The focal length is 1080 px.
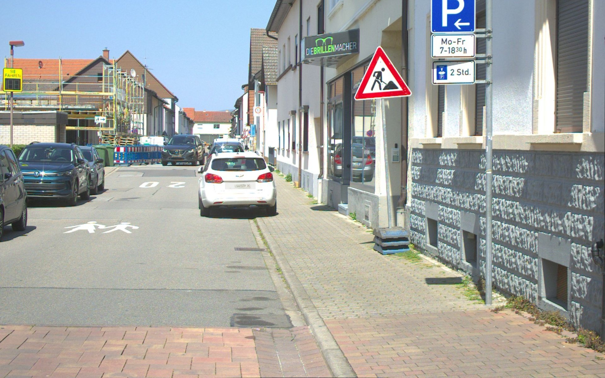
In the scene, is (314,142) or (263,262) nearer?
(263,262)

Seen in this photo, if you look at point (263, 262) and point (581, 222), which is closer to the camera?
point (581, 222)

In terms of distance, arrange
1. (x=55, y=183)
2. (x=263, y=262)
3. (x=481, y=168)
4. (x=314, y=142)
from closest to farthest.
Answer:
1. (x=481, y=168)
2. (x=263, y=262)
3. (x=55, y=183)
4. (x=314, y=142)

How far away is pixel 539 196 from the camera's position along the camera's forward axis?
977cm

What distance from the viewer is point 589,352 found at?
26.1 feet

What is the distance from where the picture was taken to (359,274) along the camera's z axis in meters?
13.5

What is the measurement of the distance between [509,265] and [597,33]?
3.16 m

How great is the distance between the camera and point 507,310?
10.1 meters

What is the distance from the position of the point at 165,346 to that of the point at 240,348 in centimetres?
63

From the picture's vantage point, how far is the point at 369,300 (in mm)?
11287

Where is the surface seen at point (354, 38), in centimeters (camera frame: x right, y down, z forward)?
(113, -303, 2247)

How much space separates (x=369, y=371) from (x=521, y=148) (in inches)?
140

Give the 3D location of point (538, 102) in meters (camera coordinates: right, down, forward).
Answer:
(2.20, -0.76, 9.97)

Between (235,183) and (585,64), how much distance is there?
15963 mm

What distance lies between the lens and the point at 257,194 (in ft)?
80.0

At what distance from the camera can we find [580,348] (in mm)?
8125

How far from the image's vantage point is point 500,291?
10.7 metres

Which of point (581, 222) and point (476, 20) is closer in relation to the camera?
point (581, 222)

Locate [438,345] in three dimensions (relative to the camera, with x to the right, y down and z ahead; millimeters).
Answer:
(1100, 1265, 8592)

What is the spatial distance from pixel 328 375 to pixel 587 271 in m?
2.23

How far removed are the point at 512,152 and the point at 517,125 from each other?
27 centimetres

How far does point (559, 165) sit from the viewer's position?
922 centimetres

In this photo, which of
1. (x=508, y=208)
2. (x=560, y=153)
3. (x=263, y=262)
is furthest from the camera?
(x=263, y=262)
